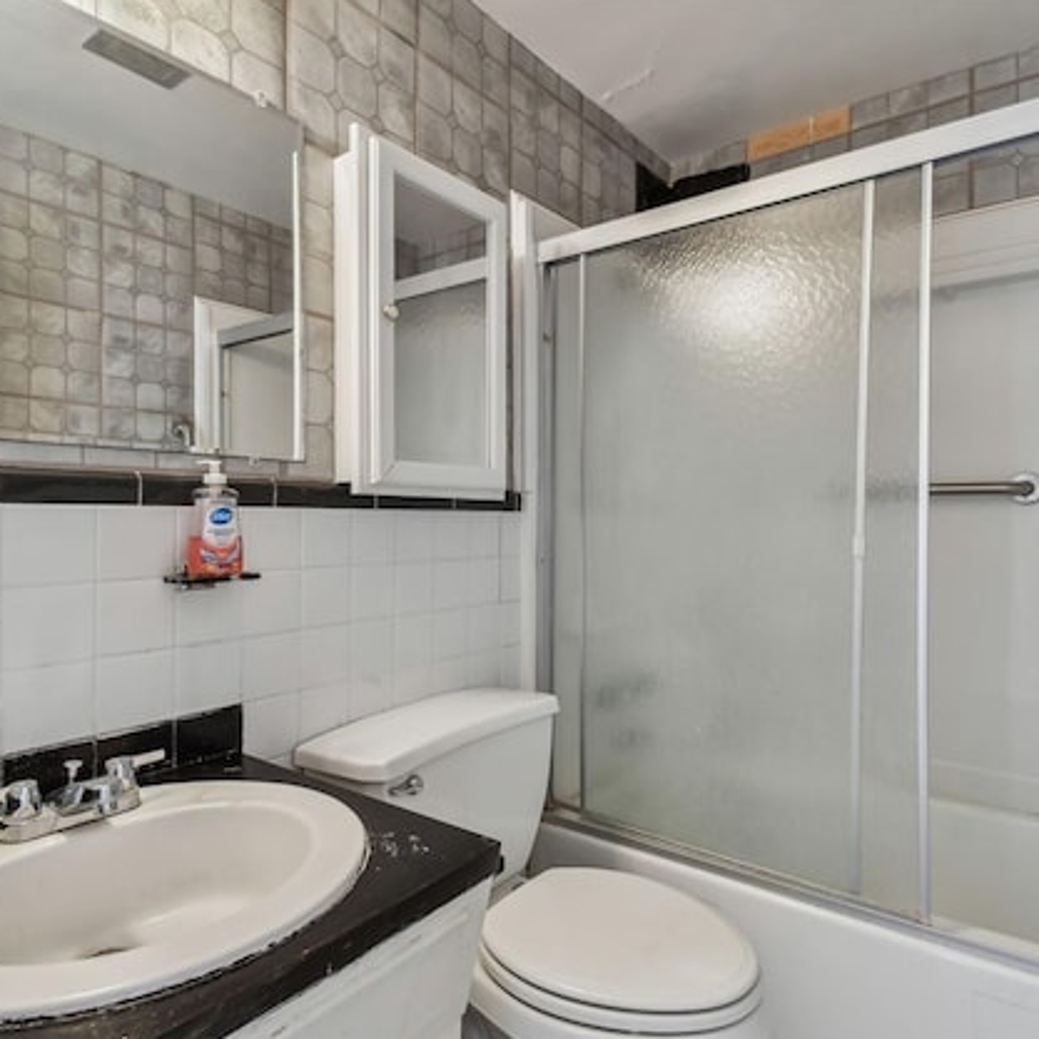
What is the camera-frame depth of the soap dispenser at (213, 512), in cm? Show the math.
Edge pixels: (214, 459), (214, 579)
True size across the view: about 16.6 cm
Size in the image = 579 - 459 = 120 px
Focal length: about 720 px
Depth = focal length * true size / size in the image = 720 * 16.6 / 120 = 99.6 cm
